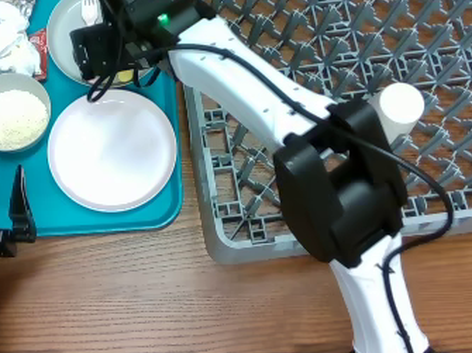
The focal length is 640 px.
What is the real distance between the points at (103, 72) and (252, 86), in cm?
28.3
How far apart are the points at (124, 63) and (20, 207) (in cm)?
22.9
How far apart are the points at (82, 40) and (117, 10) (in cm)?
11.0
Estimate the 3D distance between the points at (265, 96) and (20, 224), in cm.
31.7
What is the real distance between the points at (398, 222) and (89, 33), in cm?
42.7
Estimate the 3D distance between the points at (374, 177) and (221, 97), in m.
0.156
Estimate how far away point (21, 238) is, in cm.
73.9
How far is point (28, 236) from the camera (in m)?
0.732
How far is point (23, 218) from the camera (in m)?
0.695
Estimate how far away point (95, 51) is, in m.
0.805
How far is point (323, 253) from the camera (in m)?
0.553
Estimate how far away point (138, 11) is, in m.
0.698
